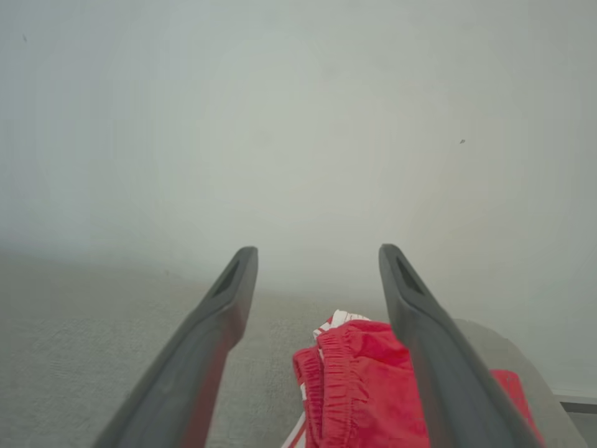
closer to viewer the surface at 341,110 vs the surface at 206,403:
surface at 206,403
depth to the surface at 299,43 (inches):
15.5
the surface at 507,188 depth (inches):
16.3
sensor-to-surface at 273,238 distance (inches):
19.4
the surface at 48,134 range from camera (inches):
18.9
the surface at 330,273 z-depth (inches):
19.7
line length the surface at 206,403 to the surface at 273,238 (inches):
16.8
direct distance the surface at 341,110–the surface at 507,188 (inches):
10.3
